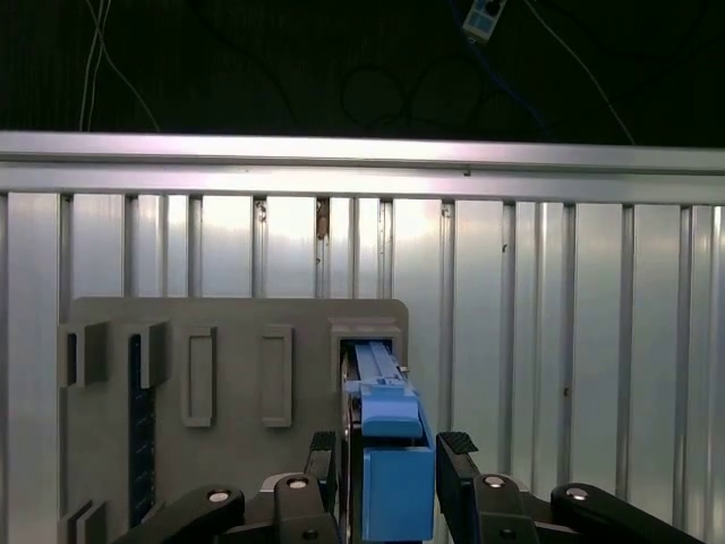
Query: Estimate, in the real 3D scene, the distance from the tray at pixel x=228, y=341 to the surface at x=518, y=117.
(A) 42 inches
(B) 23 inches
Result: A
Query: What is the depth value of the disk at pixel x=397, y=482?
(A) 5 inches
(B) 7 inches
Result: A
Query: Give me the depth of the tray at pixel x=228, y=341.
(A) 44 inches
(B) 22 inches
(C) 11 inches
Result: C
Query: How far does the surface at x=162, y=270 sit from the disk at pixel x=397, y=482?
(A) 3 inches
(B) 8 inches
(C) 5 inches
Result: B
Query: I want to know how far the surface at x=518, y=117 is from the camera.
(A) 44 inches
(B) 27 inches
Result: A
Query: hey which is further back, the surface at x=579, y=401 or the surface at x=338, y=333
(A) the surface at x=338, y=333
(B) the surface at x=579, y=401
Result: B
